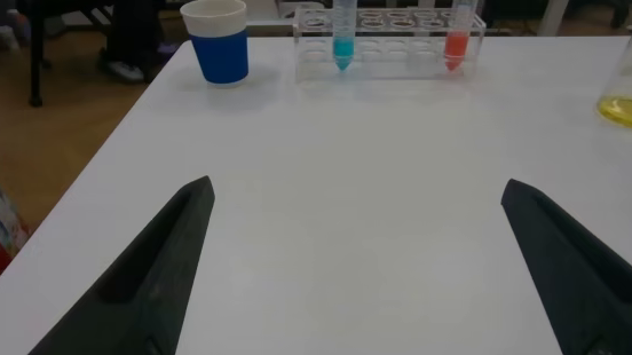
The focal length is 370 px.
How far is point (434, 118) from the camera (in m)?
0.428
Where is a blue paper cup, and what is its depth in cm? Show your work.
Pixel: (214, 17)
Edge pixels: (193, 44), (246, 42)
Size in the image = sqrt((246 - 193)^2 + (44 - 42)^2) = 53 px
Actual size: about 6.4 cm
Distance from the camera = focal length * actual size / size in the image = 370 * 6.4 / 53 = 44.7 cm
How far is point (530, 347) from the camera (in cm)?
23.1
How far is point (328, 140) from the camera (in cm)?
39.7
